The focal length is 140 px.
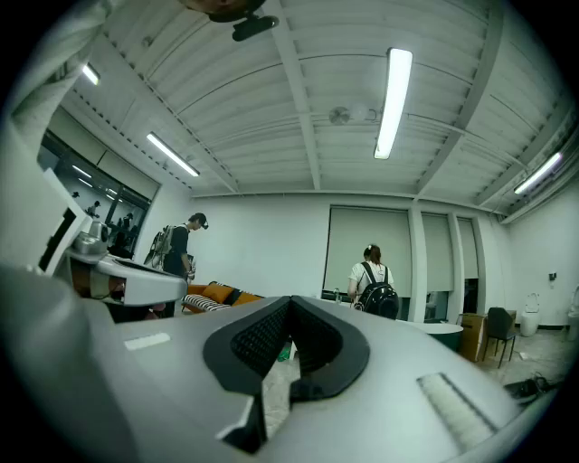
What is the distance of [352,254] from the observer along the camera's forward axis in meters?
2.146

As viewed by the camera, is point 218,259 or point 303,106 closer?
point 303,106

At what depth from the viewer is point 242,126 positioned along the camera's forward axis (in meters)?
1.596

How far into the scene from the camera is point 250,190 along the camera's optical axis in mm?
2974

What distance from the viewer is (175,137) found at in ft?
5.369

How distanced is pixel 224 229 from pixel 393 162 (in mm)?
3466

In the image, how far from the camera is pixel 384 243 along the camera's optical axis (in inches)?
80.86

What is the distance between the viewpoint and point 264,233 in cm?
264.5

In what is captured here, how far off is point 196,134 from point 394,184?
3.481 meters

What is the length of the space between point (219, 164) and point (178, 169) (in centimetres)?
145.6

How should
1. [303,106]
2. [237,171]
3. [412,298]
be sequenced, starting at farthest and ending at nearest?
[237,171] > [412,298] > [303,106]

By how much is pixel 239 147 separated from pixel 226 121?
19.82 inches

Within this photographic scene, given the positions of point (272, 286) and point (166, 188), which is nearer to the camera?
point (272, 286)

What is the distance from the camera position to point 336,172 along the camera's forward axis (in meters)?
2.134

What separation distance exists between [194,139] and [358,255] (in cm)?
342.6

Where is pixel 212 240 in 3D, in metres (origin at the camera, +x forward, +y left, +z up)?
(2.978, 1.873, -0.282)

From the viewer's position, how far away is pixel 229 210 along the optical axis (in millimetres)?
3135

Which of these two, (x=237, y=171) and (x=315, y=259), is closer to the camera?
(x=315, y=259)

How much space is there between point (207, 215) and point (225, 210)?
2.068ft

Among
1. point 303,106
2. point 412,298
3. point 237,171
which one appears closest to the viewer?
point 303,106

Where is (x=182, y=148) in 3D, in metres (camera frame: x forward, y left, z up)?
(2.028, 2.127, 1.571)

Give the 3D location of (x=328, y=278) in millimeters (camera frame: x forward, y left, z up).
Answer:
(2125, -613, -800)

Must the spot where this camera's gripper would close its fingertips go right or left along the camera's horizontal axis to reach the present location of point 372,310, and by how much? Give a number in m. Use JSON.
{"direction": "right", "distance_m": 0.634}

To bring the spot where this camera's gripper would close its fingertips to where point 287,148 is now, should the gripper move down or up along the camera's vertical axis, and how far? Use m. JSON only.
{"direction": "up", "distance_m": 1.272}

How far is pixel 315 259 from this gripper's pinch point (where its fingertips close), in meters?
2.203

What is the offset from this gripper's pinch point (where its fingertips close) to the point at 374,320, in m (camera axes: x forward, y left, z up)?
(-0.045, -0.054, 0.001)

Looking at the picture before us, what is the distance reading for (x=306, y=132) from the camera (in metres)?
1.399
